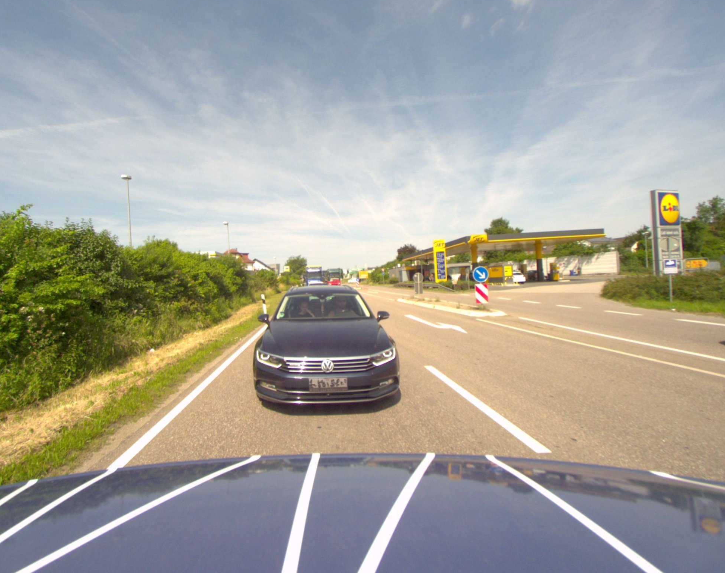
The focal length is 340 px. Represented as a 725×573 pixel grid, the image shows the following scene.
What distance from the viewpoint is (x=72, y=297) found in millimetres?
7039

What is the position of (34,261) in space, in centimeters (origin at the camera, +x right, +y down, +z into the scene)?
(-715, -55, 642)

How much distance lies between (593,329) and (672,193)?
56.6ft

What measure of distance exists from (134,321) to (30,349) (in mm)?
4818

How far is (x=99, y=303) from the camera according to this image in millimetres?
9022

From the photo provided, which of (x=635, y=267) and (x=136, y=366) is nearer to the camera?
(x=136, y=366)

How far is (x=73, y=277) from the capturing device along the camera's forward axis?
8.03 meters

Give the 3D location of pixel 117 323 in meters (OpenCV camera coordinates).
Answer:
(-7.47, 1.13, 9.32)

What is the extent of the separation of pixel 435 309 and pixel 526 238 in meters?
30.5

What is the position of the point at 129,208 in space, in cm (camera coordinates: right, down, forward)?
(-1550, -515, 2041)

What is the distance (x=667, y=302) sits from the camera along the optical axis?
55.6 ft

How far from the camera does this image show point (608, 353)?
768 cm

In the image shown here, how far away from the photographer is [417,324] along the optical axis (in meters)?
12.5

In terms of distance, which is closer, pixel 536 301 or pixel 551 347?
pixel 551 347

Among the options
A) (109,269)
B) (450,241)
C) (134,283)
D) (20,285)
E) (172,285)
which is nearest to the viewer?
(20,285)

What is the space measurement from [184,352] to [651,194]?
2611cm

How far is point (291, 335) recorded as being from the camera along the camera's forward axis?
4434 millimetres

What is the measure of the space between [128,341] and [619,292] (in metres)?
22.9

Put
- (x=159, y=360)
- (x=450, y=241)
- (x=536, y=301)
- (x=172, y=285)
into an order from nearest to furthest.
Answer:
(x=159, y=360), (x=172, y=285), (x=536, y=301), (x=450, y=241)

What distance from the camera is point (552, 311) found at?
642 inches

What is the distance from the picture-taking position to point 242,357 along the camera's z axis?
24.4 ft

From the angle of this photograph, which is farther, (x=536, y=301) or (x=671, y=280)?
(x=536, y=301)

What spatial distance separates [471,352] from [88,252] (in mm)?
10870
